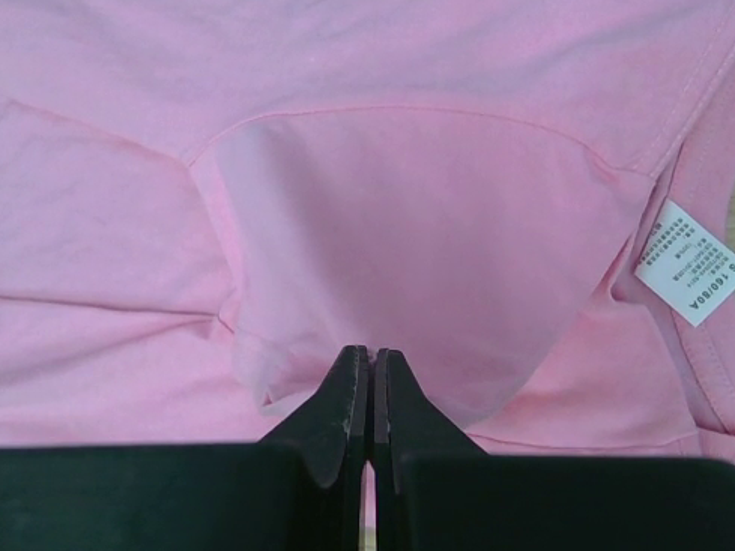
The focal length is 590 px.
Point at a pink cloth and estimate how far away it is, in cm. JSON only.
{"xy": [176, 194], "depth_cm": 30.3}
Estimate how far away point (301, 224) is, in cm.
25.8
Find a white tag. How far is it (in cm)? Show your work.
Position in the image: (687, 266)
Opposite edges: (650, 236), (725, 299)
Size in pixels = √((725 − 650)² + (299 − 236)²) = 98 px
True size ≈ 3.7 cm
Distance = focal length × true size ÷ size in pixels = 590 × 3.7 ÷ 98 = 22.3 cm
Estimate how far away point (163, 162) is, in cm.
30.6
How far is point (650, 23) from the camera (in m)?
0.225
